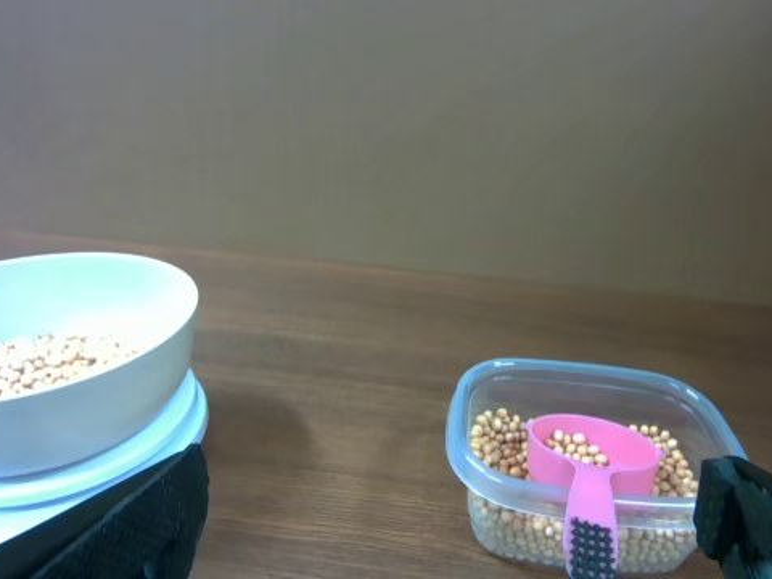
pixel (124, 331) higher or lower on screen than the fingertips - higher
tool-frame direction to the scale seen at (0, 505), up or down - down
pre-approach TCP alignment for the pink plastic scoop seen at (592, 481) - right by 6.2 cm; down by 11.7 cm
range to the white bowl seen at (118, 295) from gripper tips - 36.0 cm
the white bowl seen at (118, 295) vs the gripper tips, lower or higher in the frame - higher
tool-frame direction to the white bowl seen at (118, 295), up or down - down
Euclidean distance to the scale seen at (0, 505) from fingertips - 29.1 cm
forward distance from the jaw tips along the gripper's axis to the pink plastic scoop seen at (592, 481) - 11.7 cm
